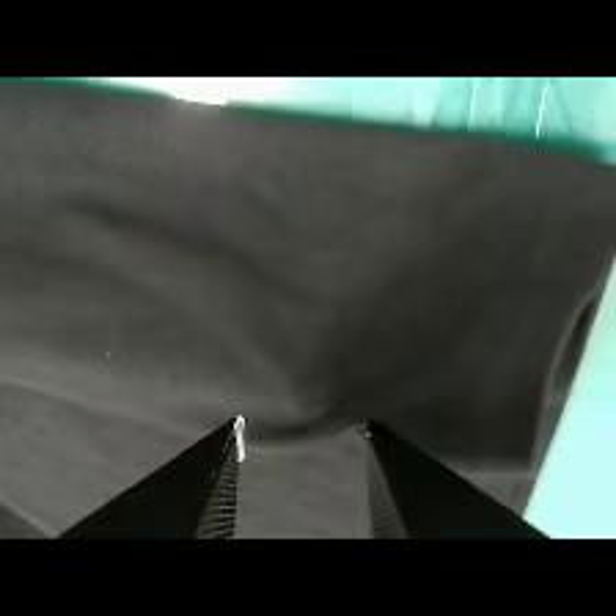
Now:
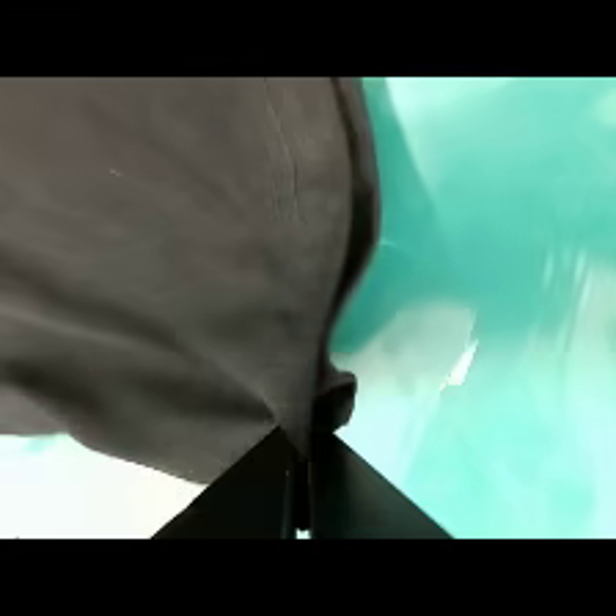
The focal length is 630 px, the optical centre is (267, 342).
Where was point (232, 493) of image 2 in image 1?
on the gripper
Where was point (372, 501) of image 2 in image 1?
on the gripper
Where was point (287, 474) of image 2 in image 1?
on the gripper
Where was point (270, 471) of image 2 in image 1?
on the gripper
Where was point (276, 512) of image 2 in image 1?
on the gripper
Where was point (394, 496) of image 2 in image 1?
on the gripper
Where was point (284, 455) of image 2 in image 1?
on the gripper
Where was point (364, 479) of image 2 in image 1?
on the gripper
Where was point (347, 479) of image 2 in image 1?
on the gripper
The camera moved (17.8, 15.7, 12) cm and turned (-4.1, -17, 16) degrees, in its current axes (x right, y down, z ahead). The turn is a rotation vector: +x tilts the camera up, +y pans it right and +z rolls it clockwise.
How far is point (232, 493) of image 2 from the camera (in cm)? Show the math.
Match in image 1: it moves with the camera, so can't triangulate
Estimated depth ≈ 12.0 cm
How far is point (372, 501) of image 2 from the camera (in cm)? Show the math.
Match in image 1: it moves with the camera, so can't triangulate
Estimated depth ≈ 11.6 cm
